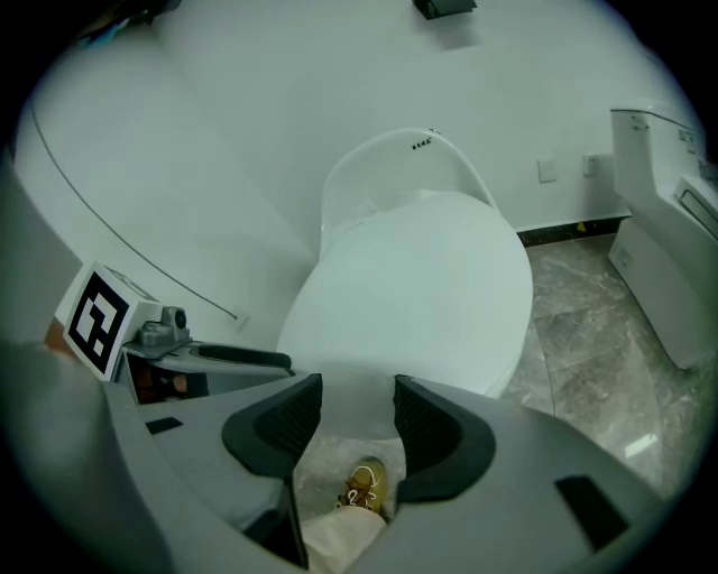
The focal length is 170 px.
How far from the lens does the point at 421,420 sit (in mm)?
76

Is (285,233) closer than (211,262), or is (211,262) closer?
(211,262)

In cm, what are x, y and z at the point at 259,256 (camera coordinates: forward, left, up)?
(75.7, 49.0, 15.9)

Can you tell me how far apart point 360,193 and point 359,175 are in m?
0.047

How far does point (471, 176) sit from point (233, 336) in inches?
36.46

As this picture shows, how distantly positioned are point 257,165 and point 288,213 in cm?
31.5

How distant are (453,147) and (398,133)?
130 millimetres

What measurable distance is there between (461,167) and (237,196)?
0.923 m

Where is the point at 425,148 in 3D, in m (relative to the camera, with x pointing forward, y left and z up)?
(0.301, -0.148, 0.313)

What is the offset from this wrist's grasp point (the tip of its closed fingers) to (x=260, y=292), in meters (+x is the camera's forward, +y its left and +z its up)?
(0.636, 0.463, 0.036)

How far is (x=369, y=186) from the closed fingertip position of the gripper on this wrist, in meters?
0.439

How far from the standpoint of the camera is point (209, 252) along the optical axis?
0.552 m

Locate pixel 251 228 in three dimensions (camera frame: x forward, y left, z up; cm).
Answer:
(73.2, 53.2, 29.9)

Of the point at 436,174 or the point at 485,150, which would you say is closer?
the point at 436,174

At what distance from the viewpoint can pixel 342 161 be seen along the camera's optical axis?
39.1 cm

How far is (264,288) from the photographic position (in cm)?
76.0

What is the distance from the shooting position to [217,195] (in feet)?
1.908

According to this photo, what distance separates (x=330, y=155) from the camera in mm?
606

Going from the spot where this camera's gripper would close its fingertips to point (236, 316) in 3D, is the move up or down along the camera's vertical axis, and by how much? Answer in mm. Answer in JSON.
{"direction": "down", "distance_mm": 68}

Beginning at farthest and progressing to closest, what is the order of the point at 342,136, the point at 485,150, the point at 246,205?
the point at 246,205, the point at 342,136, the point at 485,150

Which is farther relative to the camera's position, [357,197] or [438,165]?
[357,197]

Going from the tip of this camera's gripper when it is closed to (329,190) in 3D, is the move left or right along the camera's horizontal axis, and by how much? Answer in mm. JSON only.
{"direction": "left", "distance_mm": 77}

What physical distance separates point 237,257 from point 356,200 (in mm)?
594

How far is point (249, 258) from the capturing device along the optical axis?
711 mm

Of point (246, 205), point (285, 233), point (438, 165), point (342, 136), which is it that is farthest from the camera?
point (285, 233)

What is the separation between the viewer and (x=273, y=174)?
2.355 feet

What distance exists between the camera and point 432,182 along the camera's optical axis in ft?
1.108
